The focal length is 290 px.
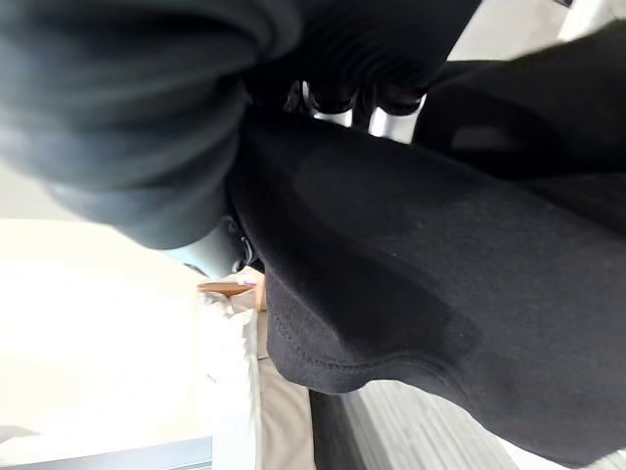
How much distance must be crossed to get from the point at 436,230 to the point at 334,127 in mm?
35

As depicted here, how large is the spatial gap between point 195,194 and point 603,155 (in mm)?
93

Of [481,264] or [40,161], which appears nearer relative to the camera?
[40,161]

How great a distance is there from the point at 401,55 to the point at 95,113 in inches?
2.38

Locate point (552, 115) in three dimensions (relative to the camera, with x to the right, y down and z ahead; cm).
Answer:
(5.6, -3.0, 6.7)

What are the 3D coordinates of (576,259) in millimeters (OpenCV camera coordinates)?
(58, 3, 63)

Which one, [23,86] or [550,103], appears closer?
[23,86]

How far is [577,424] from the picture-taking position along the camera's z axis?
0.083 metres

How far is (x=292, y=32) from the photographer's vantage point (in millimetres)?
52

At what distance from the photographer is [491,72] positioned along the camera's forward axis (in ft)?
0.222

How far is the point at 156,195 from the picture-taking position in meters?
0.059

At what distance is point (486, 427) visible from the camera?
99 mm

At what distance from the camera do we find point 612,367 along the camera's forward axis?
0.068 m

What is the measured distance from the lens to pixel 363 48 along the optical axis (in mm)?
62

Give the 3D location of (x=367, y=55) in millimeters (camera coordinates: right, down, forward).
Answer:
(13, -41, 64)

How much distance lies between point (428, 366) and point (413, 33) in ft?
0.289

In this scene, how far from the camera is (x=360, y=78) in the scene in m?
0.072

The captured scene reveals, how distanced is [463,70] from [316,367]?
0.090 meters

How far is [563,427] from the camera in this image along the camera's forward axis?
0.280ft

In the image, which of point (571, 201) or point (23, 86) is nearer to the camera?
point (23, 86)

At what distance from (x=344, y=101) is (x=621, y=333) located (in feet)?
0.282
